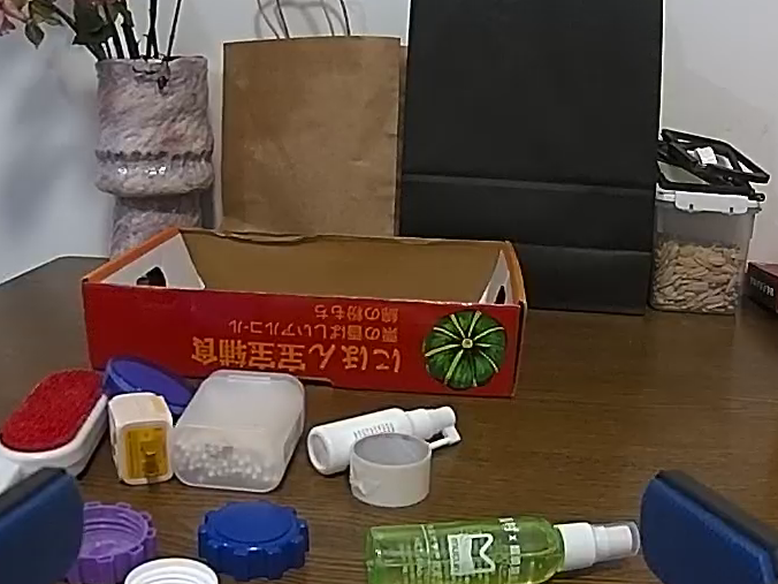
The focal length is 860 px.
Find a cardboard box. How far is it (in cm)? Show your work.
Location: (352, 313)
Edge pixels: (83, 304), (522, 320)
Apparent span = sqrt((522 - 83)^2 + (320 - 304)^2) = 439 px
Actual span: about 33.1 cm
Depth = focal length * actual span / apparent span = 860 * 33.1 / 439 = 64.8 cm
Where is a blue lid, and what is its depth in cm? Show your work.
Location: (250, 541)
Edge pixels: (198, 540), (307, 540)
Apparent span = 307 - 198 = 109 px
Actual span: about 5.3 cm
Depth = focal length * actual span / apparent span = 860 * 5.3 / 109 = 41.8 cm
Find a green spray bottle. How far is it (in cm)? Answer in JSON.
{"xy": [474, 552], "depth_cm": 37.1}
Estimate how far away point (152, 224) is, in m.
0.931
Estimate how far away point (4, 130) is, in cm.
106.1
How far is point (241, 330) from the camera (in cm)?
62.9
